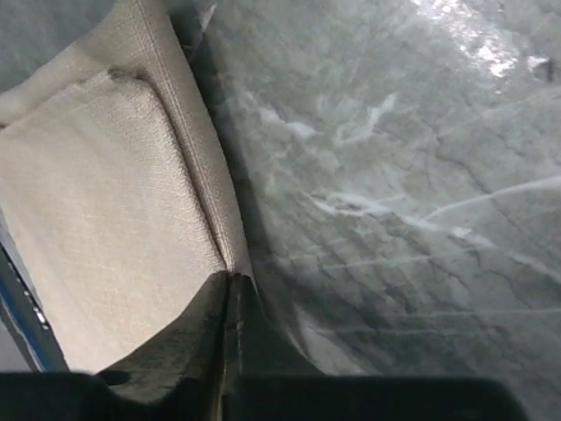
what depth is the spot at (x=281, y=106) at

Approximately 5.1 in

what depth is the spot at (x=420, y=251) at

Approximately 4.6 in

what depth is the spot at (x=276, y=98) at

Approximately 5.1 in

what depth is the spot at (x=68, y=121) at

Approximately 7.6 in

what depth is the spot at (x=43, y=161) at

Approximately 9.1 in

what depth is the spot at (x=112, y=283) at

Approximately 9.4 in

